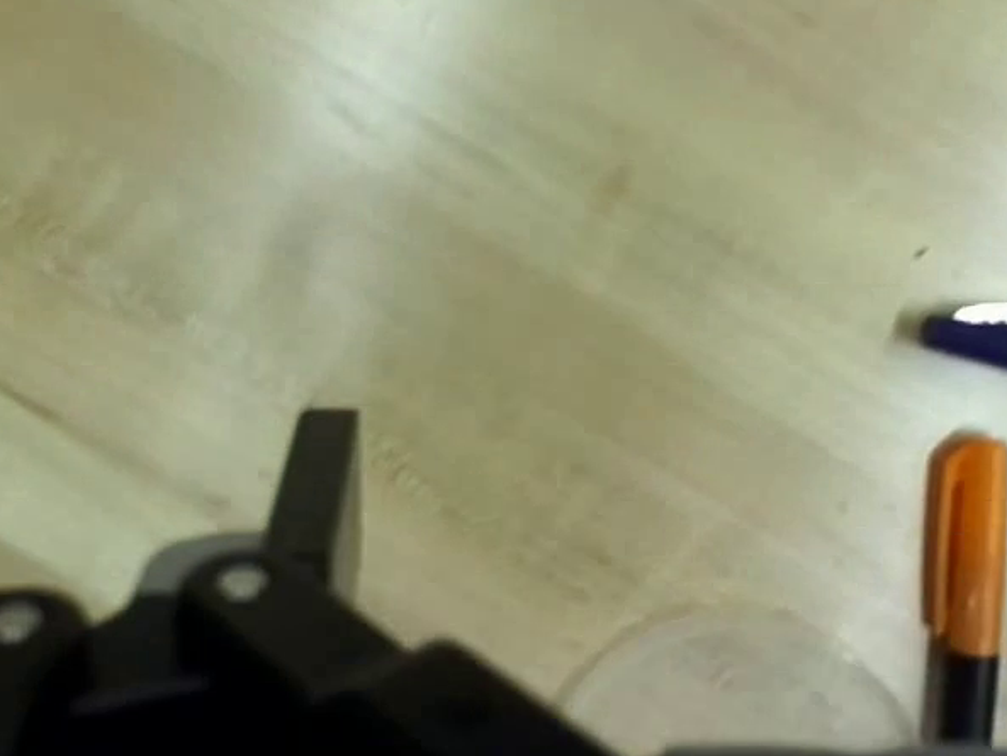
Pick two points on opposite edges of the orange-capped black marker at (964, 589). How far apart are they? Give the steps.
Real span ≈ 1.6 cm
Edges: (923, 587), (1004, 591)
Span in the image = √((1004 - 923)² + (591 - 587)²) = 81 px
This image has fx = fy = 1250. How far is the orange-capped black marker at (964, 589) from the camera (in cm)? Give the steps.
Distance from the camera = focal length · real span / span in the image = 1250 · 1.6 / 81 = 24.7 cm
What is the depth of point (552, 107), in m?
0.246
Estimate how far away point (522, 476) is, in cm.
25.3
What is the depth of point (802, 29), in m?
0.244
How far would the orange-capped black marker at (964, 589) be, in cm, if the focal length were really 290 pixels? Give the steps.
Distance from the camera = focal length · real span / span in the image = 290 · 1.6 / 81 = 5.7 cm
